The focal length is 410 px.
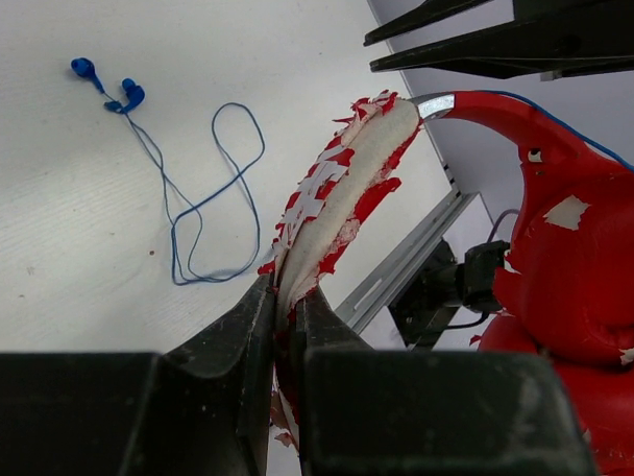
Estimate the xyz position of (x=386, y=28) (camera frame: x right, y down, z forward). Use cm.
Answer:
(3.1, -9.4, 18.4)

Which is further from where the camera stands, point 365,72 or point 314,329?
point 365,72

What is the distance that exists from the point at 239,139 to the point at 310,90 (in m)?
0.154

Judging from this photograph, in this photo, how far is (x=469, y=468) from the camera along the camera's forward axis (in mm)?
29

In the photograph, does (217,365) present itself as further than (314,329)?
No

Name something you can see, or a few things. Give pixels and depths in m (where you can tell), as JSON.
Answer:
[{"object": "earcup", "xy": [574, 257], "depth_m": 0.152}, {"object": "headband", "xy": [338, 188], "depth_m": 0.120}, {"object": "thin blue cord", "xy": [213, 194]}]

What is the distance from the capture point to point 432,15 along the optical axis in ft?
0.573

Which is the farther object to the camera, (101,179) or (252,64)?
(252,64)

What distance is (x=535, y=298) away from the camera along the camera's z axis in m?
0.163

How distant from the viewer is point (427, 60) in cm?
18.1

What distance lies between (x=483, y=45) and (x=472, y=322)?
61.8 centimetres

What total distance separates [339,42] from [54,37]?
401 millimetres

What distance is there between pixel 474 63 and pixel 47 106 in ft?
1.066

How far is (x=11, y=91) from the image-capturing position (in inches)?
12.21

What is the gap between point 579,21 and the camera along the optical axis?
0.150 meters

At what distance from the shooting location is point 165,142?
39.3 cm

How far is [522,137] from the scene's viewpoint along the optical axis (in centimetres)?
15.4

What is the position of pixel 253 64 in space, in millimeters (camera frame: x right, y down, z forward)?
(-77, -210, 492)
